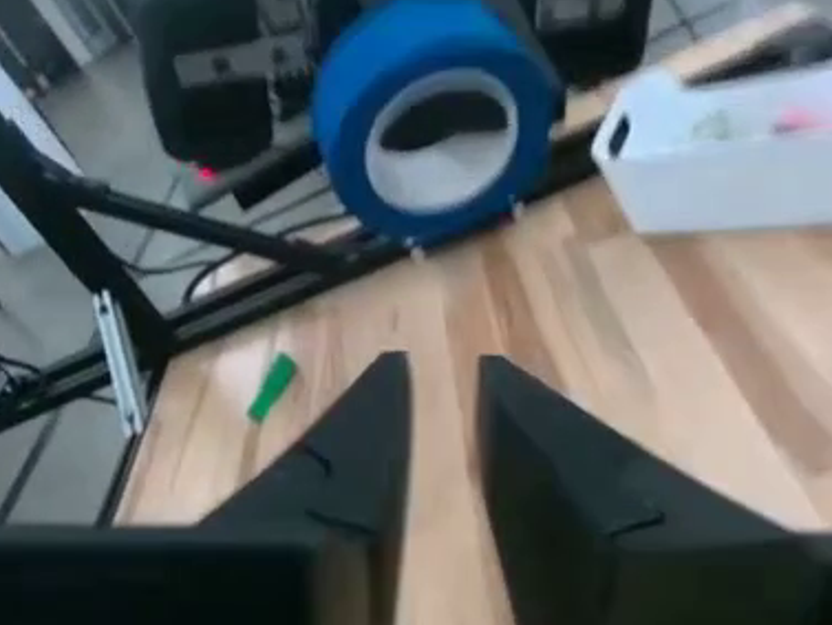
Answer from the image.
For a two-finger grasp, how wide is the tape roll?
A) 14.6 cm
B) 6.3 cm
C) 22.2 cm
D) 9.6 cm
B
